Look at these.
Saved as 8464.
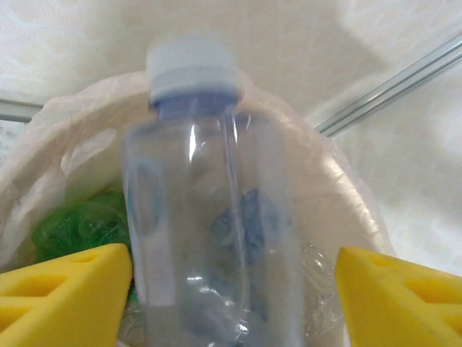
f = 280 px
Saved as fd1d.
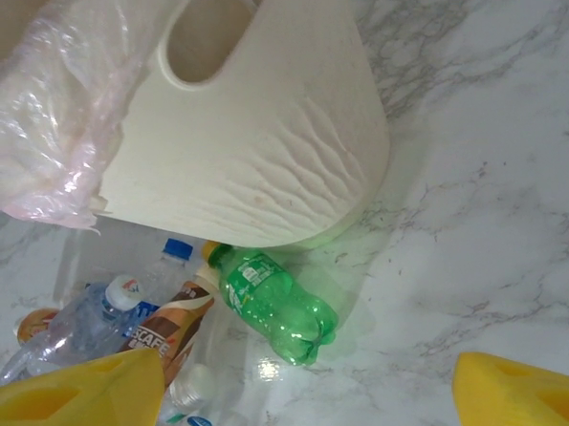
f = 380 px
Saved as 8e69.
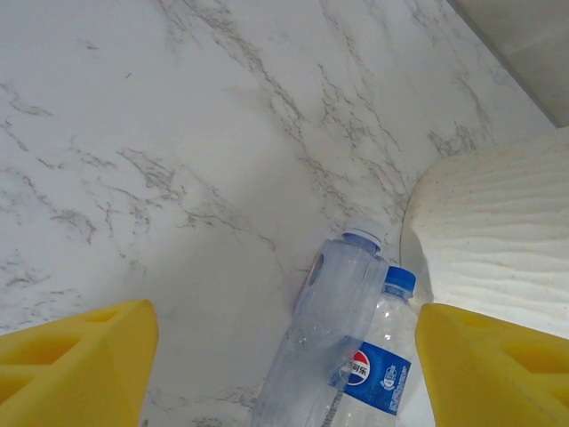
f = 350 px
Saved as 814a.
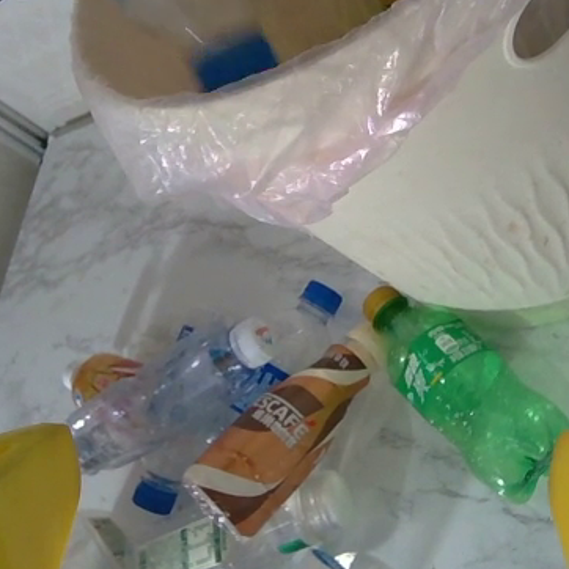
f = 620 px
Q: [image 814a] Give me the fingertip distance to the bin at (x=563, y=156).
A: about 7.9 inches
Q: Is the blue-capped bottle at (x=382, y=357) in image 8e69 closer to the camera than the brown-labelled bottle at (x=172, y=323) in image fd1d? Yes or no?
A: yes
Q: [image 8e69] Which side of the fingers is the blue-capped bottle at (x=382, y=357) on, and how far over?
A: right 2.9 inches
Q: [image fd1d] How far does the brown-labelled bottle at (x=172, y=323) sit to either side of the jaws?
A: left 5.1 inches
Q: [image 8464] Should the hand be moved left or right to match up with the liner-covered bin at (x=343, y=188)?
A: right
